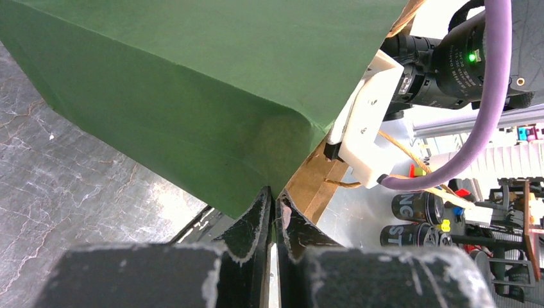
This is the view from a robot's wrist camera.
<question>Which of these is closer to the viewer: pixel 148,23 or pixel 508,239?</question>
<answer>pixel 148,23</answer>
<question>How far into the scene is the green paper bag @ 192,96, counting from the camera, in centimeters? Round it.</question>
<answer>14</answer>
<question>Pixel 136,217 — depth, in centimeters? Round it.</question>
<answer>30</answer>
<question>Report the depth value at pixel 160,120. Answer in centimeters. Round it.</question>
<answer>17</answer>
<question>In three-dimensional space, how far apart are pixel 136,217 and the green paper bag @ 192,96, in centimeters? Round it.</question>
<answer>22</answer>
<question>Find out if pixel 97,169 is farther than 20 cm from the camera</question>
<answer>yep</answer>
